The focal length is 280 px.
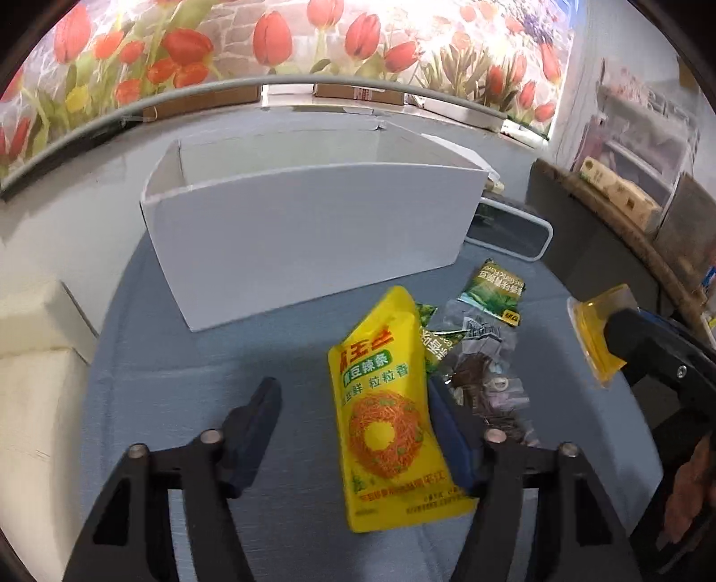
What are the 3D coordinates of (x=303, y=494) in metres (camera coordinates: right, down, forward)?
(-0.030, 0.110, 0.136)

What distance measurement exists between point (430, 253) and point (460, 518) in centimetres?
23.6

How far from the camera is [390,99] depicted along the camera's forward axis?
20.73 inches

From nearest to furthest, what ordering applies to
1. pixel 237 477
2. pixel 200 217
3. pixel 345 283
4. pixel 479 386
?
pixel 237 477 → pixel 200 217 → pixel 479 386 → pixel 345 283

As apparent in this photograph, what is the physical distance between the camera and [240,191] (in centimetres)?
14.0

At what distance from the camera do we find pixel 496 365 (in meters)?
0.209

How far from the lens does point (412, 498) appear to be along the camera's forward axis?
0.090 metres

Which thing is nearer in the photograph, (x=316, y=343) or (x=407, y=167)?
(x=407, y=167)

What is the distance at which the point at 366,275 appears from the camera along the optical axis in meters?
0.249

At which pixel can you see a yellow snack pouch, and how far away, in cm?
(385, 417), 10.8 cm

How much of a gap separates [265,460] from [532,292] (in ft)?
1.109

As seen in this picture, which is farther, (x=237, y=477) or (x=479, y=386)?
(x=479, y=386)

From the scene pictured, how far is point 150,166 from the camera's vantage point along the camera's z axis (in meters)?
0.334

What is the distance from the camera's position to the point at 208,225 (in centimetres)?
14.6

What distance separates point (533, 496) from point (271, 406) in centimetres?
19.7

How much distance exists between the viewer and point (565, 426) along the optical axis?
175 mm

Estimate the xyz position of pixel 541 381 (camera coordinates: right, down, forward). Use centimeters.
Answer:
(17.4, 6.6, 20.6)

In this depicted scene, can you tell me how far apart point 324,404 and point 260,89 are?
1.712ft
